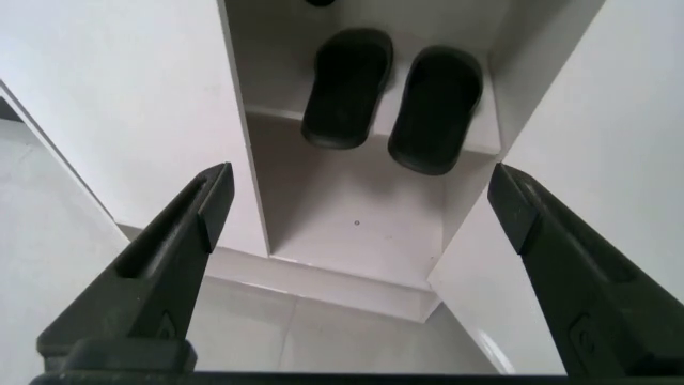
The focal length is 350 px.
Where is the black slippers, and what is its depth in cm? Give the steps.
Pixel: (344, 87)
Endpoints: (314, 81), (381, 95)
Apparent span = sqrt((381 - 314)^2 + (95 - 81)^2) = 68 px
Actual span: about 7.7 cm
Depth = focal length * actual span / apparent span = 350 * 7.7 / 68 = 39.6 cm
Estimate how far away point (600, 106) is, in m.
0.232
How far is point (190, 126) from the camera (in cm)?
34.9
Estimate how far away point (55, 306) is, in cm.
59.5
